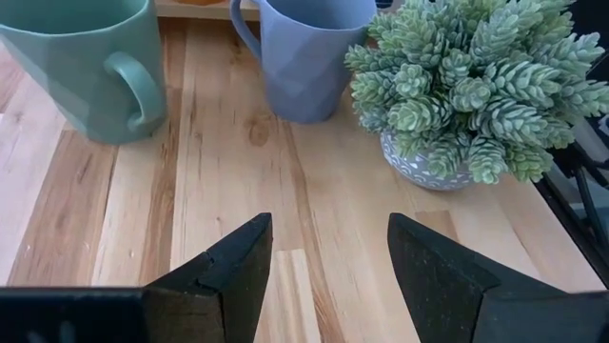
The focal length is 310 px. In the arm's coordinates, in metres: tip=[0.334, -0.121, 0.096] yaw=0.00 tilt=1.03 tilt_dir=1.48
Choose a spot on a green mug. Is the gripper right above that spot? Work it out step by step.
Green mug: pixel (83, 43)
Going straight down, the gripper lands at: (298, 310)
Error right in the picture ≈ -0.133 m
Error up in the picture ≈ 0.109 m
Picture right, in the arm's axes = (cos(yaw), sin(yaw)) = (cos(0.00), sin(0.00)) = (1.000, 0.000)
Picture up, in the arm's axes = (-sin(yaw), cos(yaw)) = (0.000, 1.000)
Move = error right * picture right + error up * picture up = -0.133 * (1.000, 0.000) + 0.109 * (0.000, 1.000) = (-0.133, 0.109) m
Target = tip + move = (0.334, -0.121) + (-0.133, 0.109) = (0.201, -0.012) m
Length of the move = sqrt((-0.133)^2 + 0.109^2) = 0.172 m
Lined up (within 0.02 m)? 0.172 >= 0.02, so no
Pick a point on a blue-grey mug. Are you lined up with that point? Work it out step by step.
Blue-grey mug: pixel (311, 29)
Going straight down, the gripper lands at: (298, 310)
Error right in the picture ≈ -0.006 m (as if seen from straight overhead; perspective puts the point's pixel right of the landing spot)
Error up in the picture ≈ 0.151 m
Picture right, in the arm's axes = (cos(yaw), sin(yaw)) = (cos(0.00), sin(0.00)) = (1.000, 0.000)
Picture up, in the arm's axes = (-sin(yaw), cos(yaw)) = (0.000, 1.000)
Move = error right * picture right + error up * picture up = -0.006 * (1.000, 0.000) + 0.151 * (0.000, 1.000) = (-0.006, 0.151) m
Target = tip + move = (0.334, -0.121) + (-0.006, 0.151) = (0.328, 0.030) m
Length of the move = sqrt((-0.006)^2 + 0.151^2) = 0.151 m
Lined up (within 0.02 m)? 0.151 >= 0.02, so no
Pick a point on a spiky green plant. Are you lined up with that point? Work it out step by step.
Spiky green plant: pixel (470, 82)
Going straight down, the gripper lands at: (298, 310)
Error right in the picture ≈ 0.079 m
Error up in the picture ≈ 0.090 m
Picture right, in the arm's axes = (cos(yaw), sin(yaw)) = (cos(0.00), sin(0.00)) = (1.000, 0.000)
Picture up, in the arm's axes = (-sin(yaw), cos(yaw)) = (0.000, 1.000)
Move = error right * picture right + error up * picture up = 0.079 * (1.000, 0.000) + 0.090 * (0.000, 1.000) = (0.079, 0.090) m
Target = tip + move = (0.334, -0.121) + (0.079, 0.090) = (0.413, -0.031) m
Length of the move = sqrt(0.079^2 + 0.090^2) = 0.120 m
Lined up (within 0.02 m)? 0.120 >= 0.02, so no
